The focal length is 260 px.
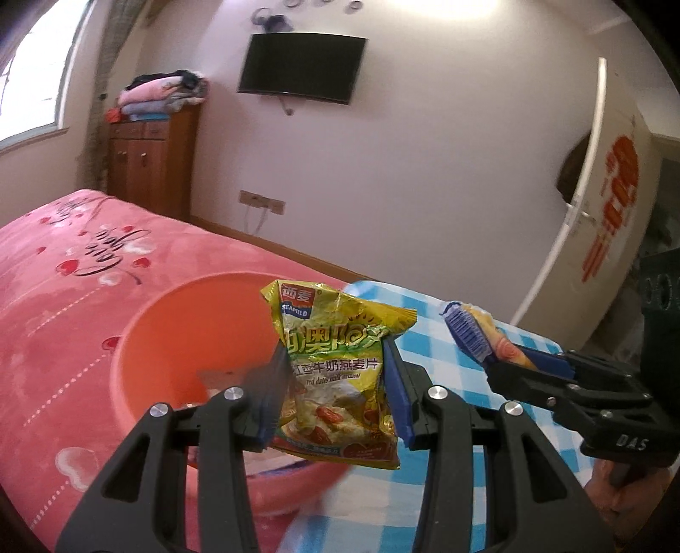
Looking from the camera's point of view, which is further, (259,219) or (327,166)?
(259,219)

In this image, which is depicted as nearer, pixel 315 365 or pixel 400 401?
pixel 400 401

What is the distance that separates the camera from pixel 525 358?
5.00 inches

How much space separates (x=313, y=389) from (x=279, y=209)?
1662mm

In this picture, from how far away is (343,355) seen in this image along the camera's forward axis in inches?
4.50

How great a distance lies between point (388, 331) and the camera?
12.1cm

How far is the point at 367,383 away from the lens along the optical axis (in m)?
0.108

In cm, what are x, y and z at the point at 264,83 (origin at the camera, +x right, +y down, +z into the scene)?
(-42.6, -115.0, 119.1)

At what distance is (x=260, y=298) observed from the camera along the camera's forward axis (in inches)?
10.81

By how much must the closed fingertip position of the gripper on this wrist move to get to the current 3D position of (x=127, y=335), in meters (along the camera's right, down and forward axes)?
(-0.164, 0.011, 0.023)

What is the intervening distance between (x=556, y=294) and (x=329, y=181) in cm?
147.1

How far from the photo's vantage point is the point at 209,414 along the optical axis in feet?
0.215

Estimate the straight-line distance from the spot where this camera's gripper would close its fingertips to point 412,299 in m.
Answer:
0.454

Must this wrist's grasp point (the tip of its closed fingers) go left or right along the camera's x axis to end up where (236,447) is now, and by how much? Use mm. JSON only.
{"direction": "left", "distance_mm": 27}

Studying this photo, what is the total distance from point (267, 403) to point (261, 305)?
0.680ft

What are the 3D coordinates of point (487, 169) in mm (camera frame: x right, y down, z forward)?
(848, -606, 1194)

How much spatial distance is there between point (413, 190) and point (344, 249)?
0.568 m

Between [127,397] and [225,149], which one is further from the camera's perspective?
[225,149]

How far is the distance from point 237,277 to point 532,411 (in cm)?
53.4

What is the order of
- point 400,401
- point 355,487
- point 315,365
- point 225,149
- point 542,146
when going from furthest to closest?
point 225,149, point 542,146, point 355,487, point 315,365, point 400,401

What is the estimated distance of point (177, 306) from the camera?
221mm

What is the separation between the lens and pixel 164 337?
20.8 centimetres

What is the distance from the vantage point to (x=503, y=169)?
3.809 feet

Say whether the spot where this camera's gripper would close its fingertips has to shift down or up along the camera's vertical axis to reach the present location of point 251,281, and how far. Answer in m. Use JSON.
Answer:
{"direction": "up", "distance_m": 0.031}

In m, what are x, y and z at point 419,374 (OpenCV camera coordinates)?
(0.032, 0.037, 0.091)

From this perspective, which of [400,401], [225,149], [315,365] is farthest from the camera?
[225,149]

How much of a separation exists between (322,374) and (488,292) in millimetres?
1746
